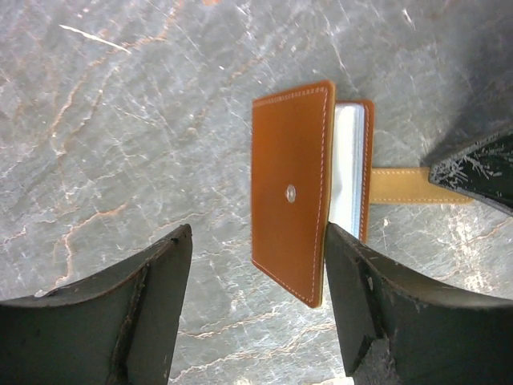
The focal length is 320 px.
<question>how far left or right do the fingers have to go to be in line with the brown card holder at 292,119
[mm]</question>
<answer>19 right</answer>
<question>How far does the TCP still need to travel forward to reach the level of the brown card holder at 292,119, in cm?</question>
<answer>5.8</answer>
